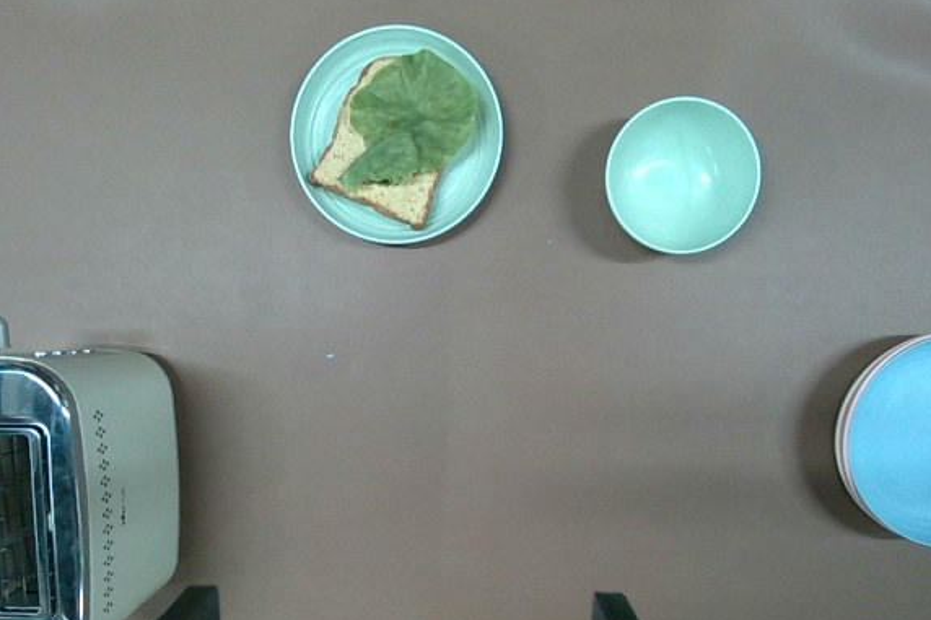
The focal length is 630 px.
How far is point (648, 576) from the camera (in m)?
0.634
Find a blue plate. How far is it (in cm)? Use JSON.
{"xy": [902, 409], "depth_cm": 58.9}
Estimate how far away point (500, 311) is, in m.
0.618
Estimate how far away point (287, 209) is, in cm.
61.8
